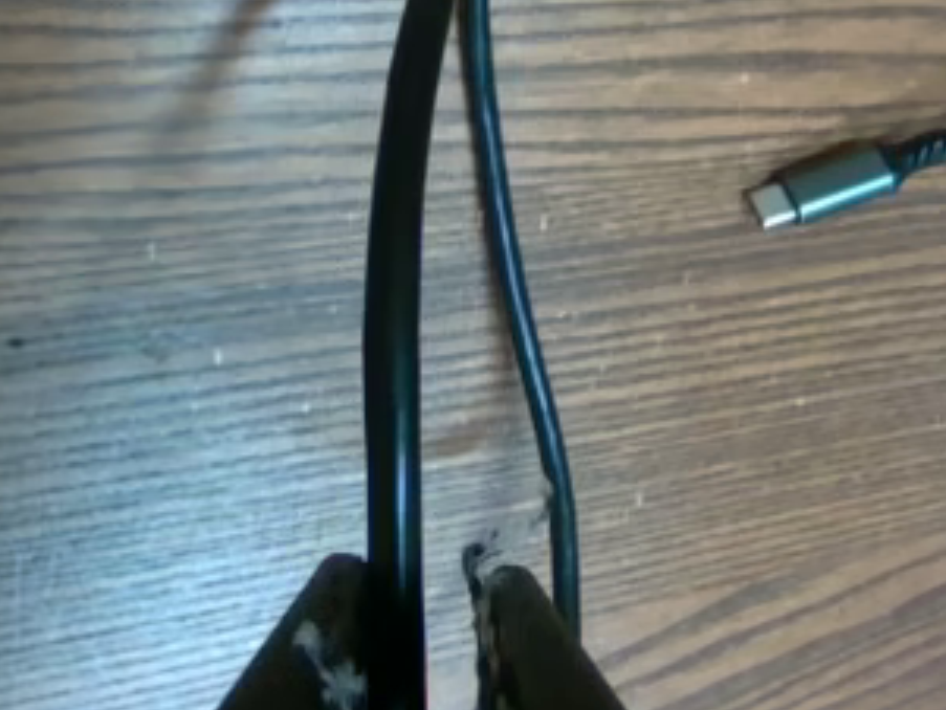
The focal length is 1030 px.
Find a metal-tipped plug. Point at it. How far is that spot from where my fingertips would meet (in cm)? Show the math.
Where the fingertips would meet: at (429, 612), depth ≈ 9.5 cm
Metal-tipped plug: at (847, 174), depth ≈ 20.9 cm
Forward = object depth − fingertip depth = 20.9 − 9.5 = 11.4 cm
Right of the fingertips ≈ 8.4 cm
Down from the fingertips ≈ -4.9 cm
Total distance = √(forward² + right² + down²) = √(11.4² + 8.4² + (-4.9)²) = 15.0 cm
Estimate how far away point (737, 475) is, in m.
0.228
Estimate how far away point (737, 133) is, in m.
0.202
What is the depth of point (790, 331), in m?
0.221
